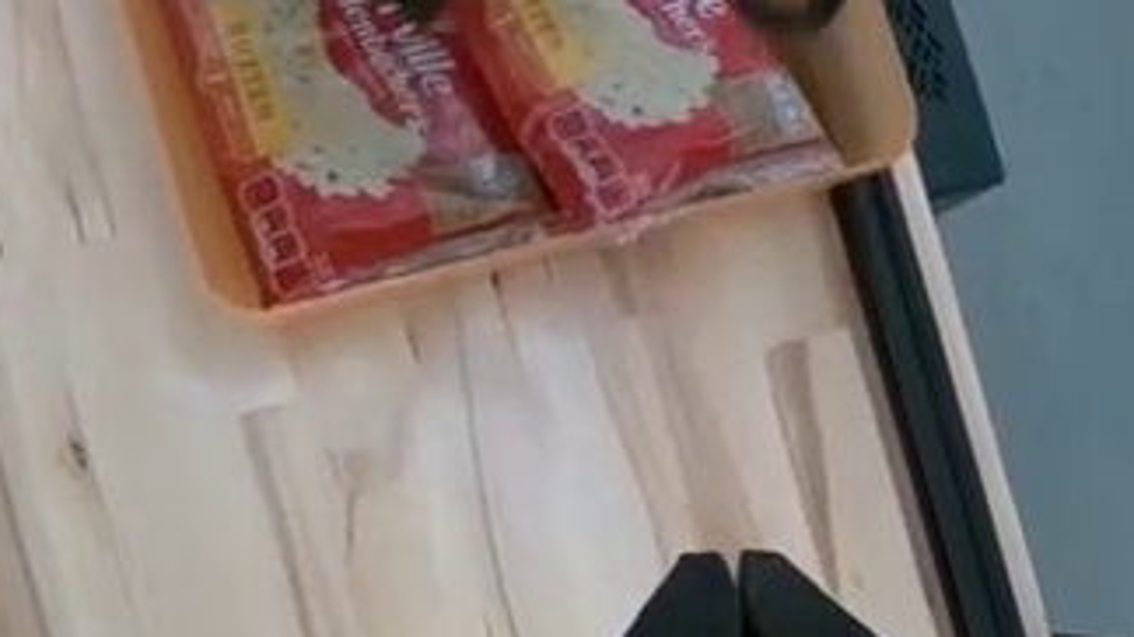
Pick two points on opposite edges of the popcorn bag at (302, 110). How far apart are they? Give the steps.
Actual span ≈ 8.7 cm
Edge pixels: (208, 147), (460, 50)
Apparent span = √((460 - 208)² + (147 - 50)²) = 270 px
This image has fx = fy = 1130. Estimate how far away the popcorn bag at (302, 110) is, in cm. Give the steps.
Depth = focal length × actual span / apparent span = 1130 × 8.7 / 270 = 36.4 cm
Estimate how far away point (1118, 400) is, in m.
1.368
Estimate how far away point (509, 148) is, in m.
0.378
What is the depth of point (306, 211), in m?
0.351
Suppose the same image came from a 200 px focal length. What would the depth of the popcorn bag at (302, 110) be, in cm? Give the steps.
Depth = focal length × actual span / apparent span = 200 × 8.7 / 270 = 6.4 cm
